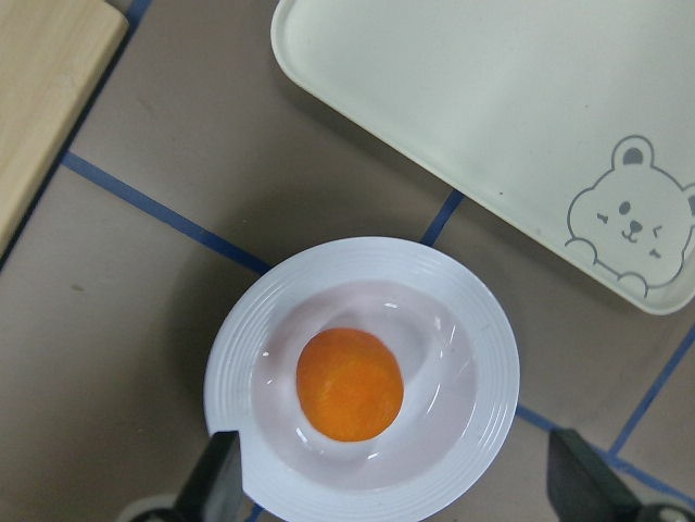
[request] Determine whether the orange is narrower than 6 inches. Answer in JSON.
[reply] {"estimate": true}
[request] need distance the bamboo cutting board at pixel [59, 44] to the white round plate at pixel [399, 290]
Give it in inches. A rough figure will do. Answer in JSON.
[reply] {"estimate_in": 10}
[request] Work out how far the white round plate is from the camera's viewpoint. Give it in inches. A rough figure will do. Answer in JSON.
[reply] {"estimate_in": 14}
[request] So how far is the tray at pixel [551, 109] from the orange at pixel [349, 374], in inches? A rough figure will do. Answer in JSON.
[reply] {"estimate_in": 9}
